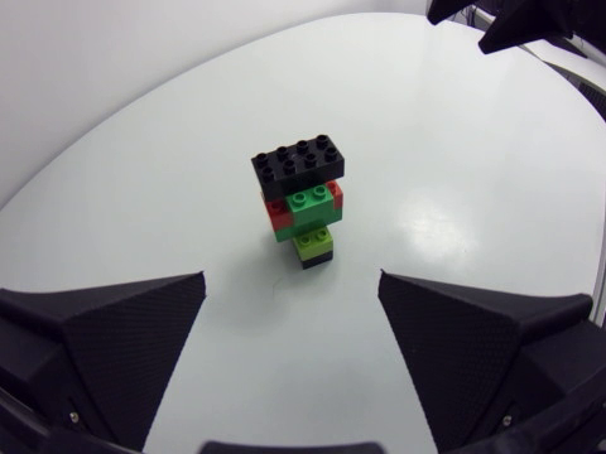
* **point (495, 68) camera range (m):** 0.503
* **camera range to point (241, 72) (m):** 0.527
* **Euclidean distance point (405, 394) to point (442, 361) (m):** 0.187
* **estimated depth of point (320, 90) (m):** 0.460
